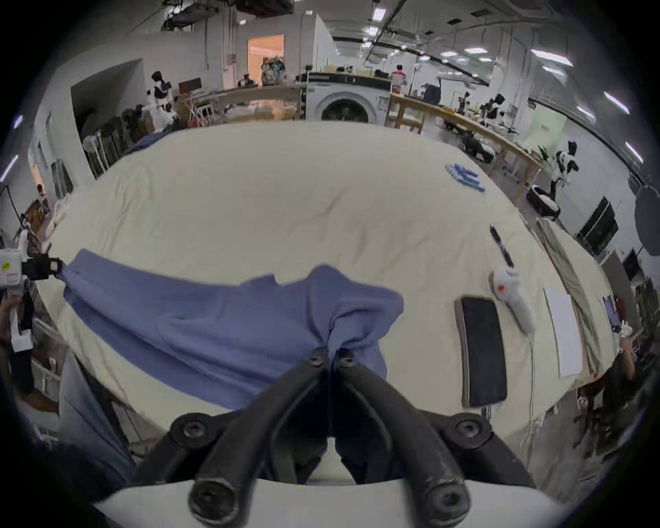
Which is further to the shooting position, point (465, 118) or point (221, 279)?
point (465, 118)

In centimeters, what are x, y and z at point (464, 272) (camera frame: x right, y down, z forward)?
(23.0, 1.4, 28.5)

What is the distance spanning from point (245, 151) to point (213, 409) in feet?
2.15

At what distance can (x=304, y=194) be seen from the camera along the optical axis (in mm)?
378

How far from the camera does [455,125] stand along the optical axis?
13.722 ft

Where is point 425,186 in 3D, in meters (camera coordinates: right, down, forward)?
(0.251, -0.206, 0.452)

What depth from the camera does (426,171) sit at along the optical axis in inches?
20.37

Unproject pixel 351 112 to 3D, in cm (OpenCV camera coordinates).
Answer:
(16.3, -114.8, 118.8)

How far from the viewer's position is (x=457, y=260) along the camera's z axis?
0.30 metres

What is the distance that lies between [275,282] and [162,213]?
1.144 feet

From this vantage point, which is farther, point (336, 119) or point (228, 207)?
point (336, 119)

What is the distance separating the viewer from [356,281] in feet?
0.83

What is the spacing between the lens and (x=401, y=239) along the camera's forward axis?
32.0 cm

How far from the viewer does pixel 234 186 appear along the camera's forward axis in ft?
1.28

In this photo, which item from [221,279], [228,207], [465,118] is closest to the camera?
[221,279]

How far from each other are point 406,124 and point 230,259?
2.57 meters

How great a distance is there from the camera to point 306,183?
1.332 feet

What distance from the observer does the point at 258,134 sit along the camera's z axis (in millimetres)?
633

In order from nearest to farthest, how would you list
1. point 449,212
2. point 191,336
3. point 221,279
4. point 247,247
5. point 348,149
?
point 191,336 < point 221,279 < point 247,247 < point 449,212 < point 348,149

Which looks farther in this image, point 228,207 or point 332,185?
point 332,185

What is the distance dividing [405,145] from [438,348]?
0.74 metres

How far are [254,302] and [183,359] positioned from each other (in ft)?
0.40

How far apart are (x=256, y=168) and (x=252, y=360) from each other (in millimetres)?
441
